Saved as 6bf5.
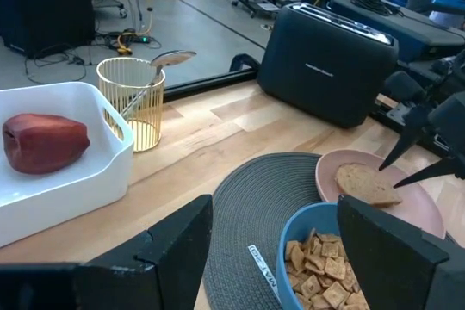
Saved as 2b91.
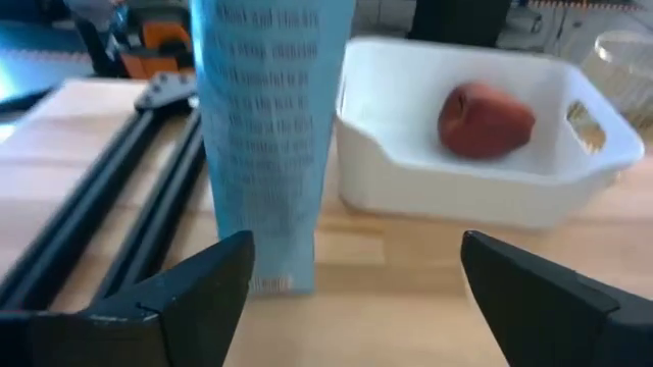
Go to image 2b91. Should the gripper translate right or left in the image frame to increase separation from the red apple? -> left
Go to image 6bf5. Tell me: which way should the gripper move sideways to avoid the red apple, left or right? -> right
